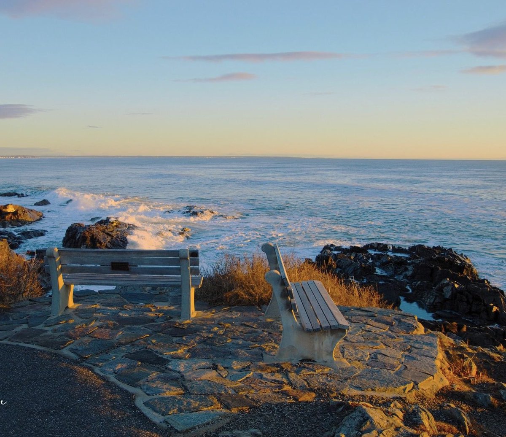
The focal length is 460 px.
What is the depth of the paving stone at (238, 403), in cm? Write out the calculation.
Edges: (220, 403), (254, 404)
Real span: about 29.1 cm
Span in pixels = sqrt((254 - 220)^2 + (404 - 403)^2) = 34 px
Distance = focal length * real span / span in pixels = 460 * 29.1 / 34 = 393.7 cm
